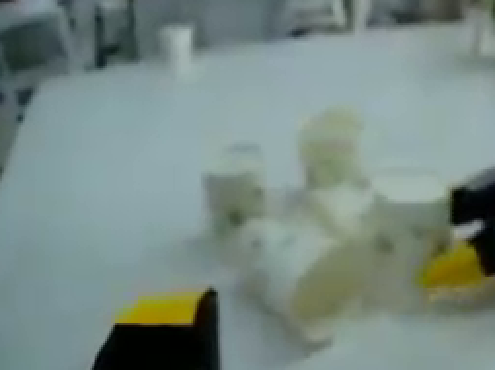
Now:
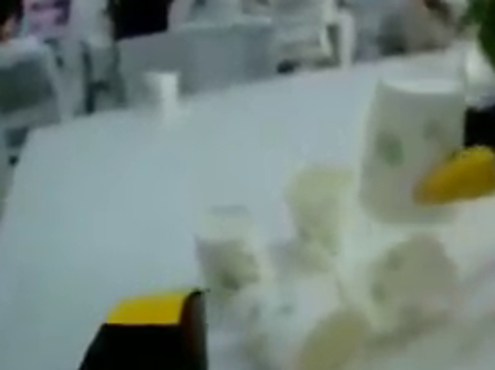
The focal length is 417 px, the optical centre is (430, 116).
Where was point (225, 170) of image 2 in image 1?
[235, 121]
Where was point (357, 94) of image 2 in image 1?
[368, 60]
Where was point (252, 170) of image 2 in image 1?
[262, 122]
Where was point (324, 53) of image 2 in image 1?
[337, 21]
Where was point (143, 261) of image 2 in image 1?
[149, 202]
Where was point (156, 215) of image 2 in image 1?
[165, 160]
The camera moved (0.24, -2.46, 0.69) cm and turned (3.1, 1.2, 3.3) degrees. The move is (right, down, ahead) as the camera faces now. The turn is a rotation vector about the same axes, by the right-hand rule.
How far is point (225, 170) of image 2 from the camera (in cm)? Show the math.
Match in image 1: (235, 121)
Lens distortion: too large to triangulate
Depth ~ 55.2 cm
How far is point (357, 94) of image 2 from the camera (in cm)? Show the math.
Match in image 1: (368, 60)
Lens distortion: small
Corrected for the turn = (368, 60) rotated by (-3.1, -1.2, -3.3) degrees = (357, 87)
Parallax in y = 87 - 94 = -7 px, too small to triangulate
Depth ~ 96.9 cm
